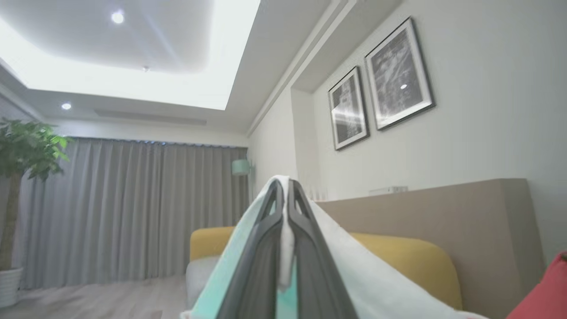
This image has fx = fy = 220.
**For the tan panel at <443, 222> and the point at <50, 219>, whose distance to the camera is larger?**
the point at <50, 219>

**Estimate the distance from the camera to the point at <319, 74>. (Unit: meters)**
2.12 m

**What's nearer the camera in this picture, the point at <444, 229> or the point at <282, 48>?**
the point at <444, 229>

**Tell me which of the point at <133, 14> and the point at <161, 146> is more distant from the lens.**
the point at <161, 146>

**I'd like the distance from the camera to the point at <301, 105>. (Unit: meters)**
2.36 m

**I'm wondering how far the tan panel at <443, 222> is from the point at <133, 14>. (Unit: meters)**
2.63 m

